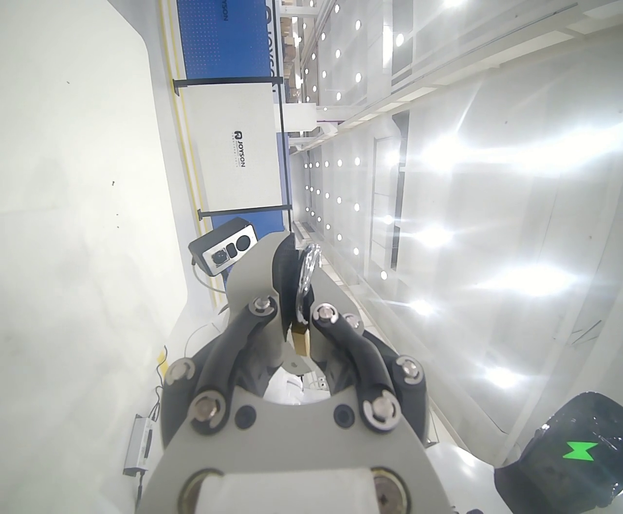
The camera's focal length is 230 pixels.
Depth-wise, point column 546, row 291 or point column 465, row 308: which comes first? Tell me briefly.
Should be point column 546, row 291.
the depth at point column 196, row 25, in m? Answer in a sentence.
Its depth is about 2.15 m.
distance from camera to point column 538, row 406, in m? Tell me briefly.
2.49 m, roughly.
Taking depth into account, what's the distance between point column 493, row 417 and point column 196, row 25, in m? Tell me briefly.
About 6.11 m apart.
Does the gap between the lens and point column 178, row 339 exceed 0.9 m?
yes
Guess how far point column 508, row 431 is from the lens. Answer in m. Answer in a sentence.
It's roughly 2.91 m from the lens.
